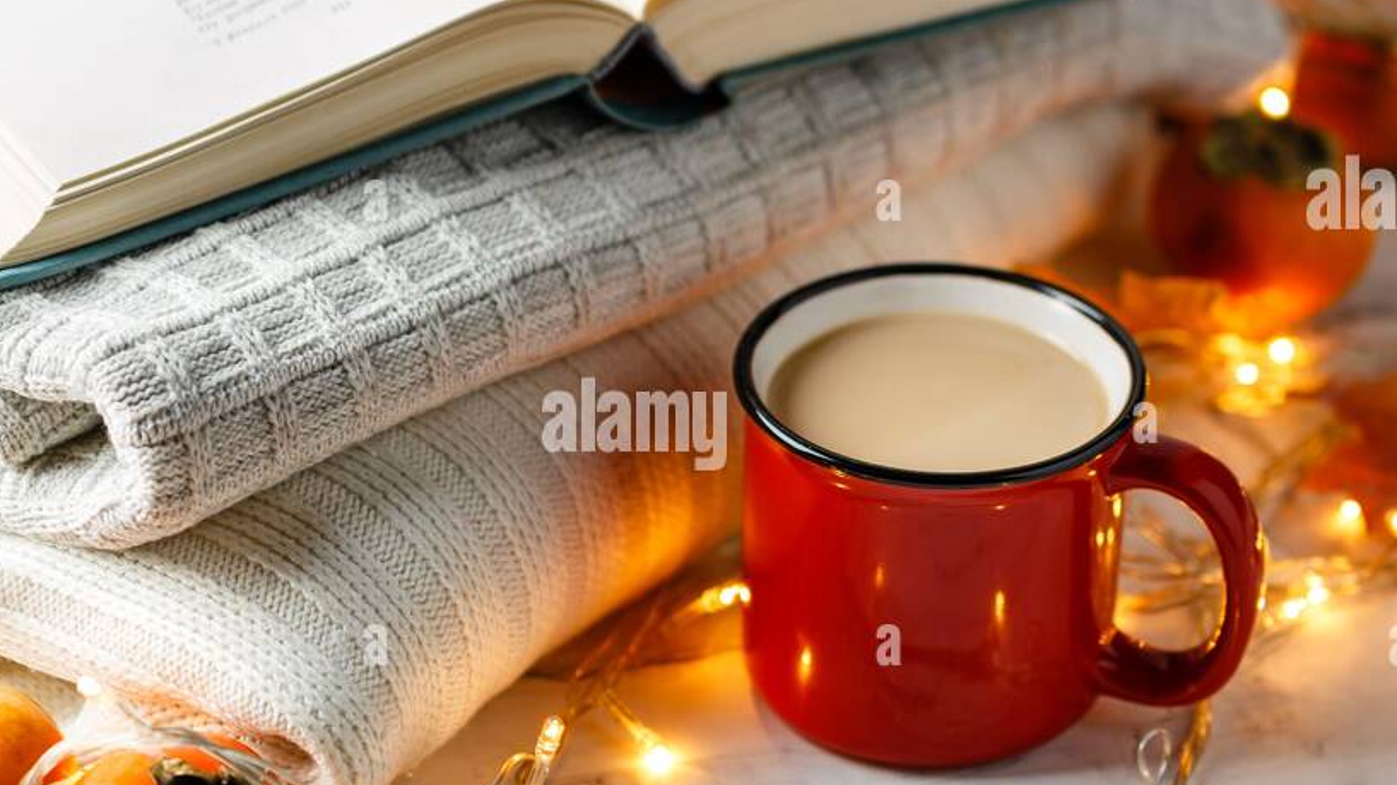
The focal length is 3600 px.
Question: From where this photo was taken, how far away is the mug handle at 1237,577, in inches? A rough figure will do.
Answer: 32

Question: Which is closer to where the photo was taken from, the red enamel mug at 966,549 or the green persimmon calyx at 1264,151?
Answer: red enamel mug

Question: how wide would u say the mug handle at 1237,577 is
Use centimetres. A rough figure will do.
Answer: 3

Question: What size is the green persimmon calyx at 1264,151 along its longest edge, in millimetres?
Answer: 37

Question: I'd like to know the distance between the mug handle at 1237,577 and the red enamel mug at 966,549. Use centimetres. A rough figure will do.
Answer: 6

